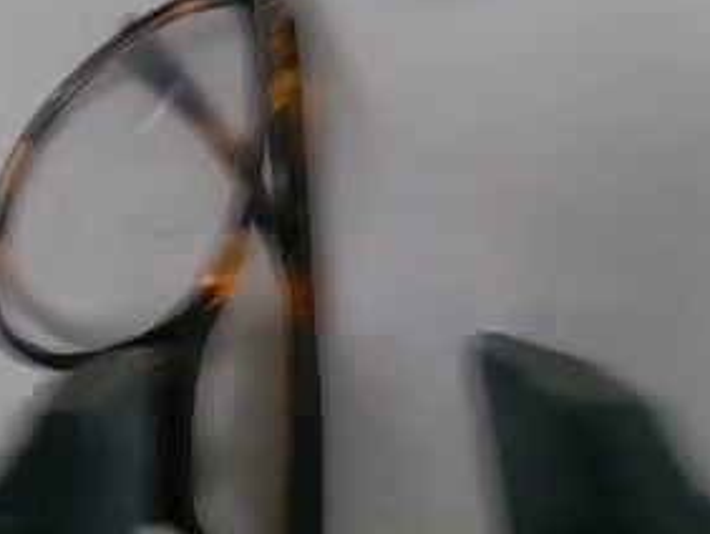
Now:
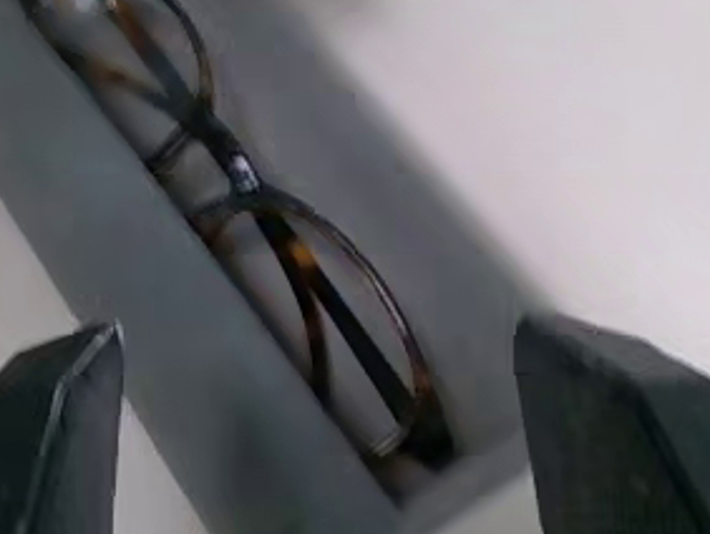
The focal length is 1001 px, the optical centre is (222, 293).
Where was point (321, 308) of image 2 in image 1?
moved
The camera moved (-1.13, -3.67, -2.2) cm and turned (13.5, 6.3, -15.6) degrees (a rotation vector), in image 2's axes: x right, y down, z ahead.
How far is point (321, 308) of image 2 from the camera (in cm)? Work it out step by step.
Same point in image 1: it moved, so can't triangulate
Depth by eye ≈ 18.9 cm
